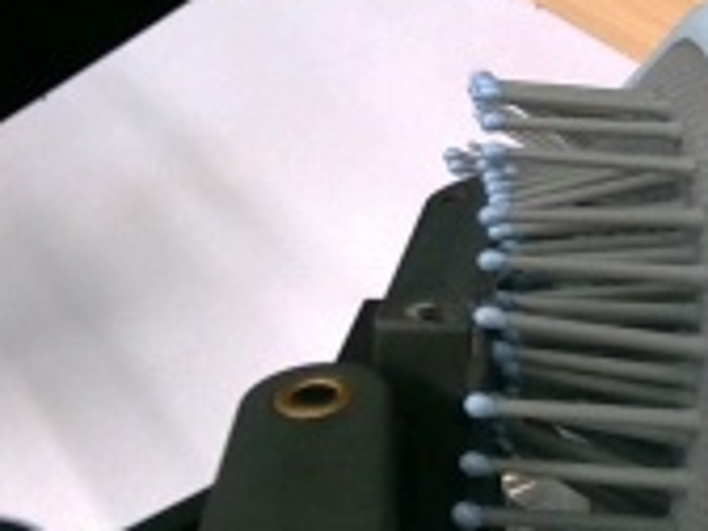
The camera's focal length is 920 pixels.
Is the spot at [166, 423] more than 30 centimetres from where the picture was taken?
Yes
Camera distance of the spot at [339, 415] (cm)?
~7.0 centimetres
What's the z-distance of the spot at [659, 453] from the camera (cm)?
~7.9 centimetres
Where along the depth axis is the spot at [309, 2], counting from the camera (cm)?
~60.7 centimetres
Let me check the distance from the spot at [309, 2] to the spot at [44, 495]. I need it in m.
~0.327 metres
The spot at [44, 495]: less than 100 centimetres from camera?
Yes
